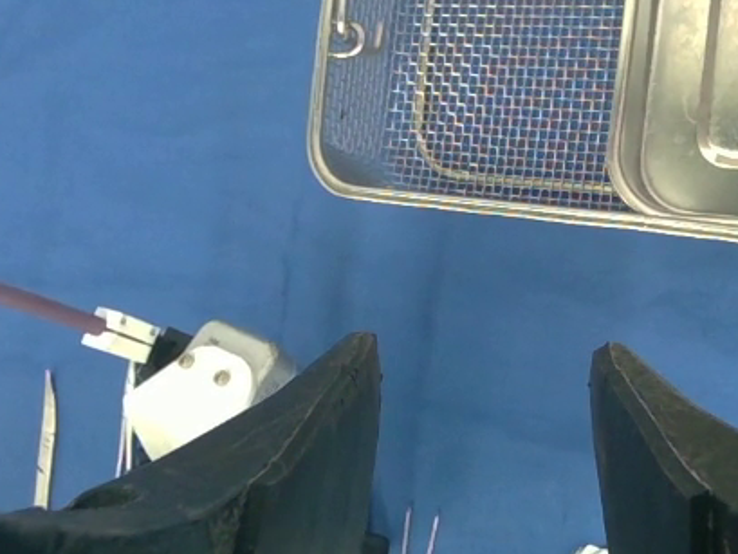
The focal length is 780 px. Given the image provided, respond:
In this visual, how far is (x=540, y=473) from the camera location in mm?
380

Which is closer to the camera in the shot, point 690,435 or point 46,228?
point 690,435

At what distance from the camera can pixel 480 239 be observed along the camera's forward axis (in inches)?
15.58

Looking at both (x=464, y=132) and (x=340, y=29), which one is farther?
(x=464, y=132)

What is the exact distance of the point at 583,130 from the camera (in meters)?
0.369

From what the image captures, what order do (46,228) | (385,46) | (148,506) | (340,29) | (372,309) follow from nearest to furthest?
(148,506), (340,29), (385,46), (372,309), (46,228)

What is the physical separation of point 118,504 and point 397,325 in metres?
0.343

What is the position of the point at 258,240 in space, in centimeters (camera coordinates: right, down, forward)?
(-6.0, -2.1, 45.9)

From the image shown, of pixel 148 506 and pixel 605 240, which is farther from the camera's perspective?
pixel 605 240

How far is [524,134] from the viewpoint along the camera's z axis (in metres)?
0.385

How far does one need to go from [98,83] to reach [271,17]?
0.128m

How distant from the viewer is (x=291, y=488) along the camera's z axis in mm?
87

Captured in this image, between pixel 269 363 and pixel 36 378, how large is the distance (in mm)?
296

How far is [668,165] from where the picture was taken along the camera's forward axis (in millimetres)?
347

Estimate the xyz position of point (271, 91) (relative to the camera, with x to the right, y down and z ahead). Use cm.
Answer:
(-5.3, -10.6, 45.6)

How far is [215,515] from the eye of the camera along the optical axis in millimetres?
70

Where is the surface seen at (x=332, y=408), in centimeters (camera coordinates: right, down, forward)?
(-0.4, 1.8, 10.9)

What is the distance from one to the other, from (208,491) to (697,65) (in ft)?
1.085

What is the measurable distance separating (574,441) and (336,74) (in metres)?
0.208

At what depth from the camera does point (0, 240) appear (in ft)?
1.809

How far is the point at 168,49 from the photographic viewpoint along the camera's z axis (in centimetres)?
49.0

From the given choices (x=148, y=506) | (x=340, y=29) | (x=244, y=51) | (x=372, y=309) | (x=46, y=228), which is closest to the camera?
(x=148, y=506)

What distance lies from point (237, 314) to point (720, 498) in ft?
1.346
